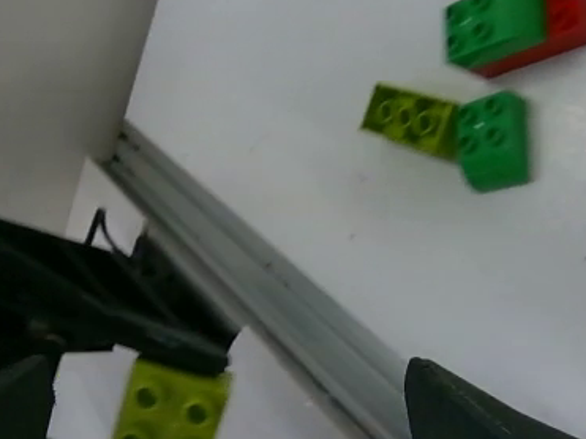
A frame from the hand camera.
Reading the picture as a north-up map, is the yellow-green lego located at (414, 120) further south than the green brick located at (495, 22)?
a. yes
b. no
a
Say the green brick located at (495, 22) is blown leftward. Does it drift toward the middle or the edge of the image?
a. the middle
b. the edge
a
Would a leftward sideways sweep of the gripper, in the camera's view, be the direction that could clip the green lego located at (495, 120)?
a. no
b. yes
a
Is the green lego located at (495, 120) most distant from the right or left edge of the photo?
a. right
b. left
b
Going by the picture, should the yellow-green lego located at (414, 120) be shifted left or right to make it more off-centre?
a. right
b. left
a
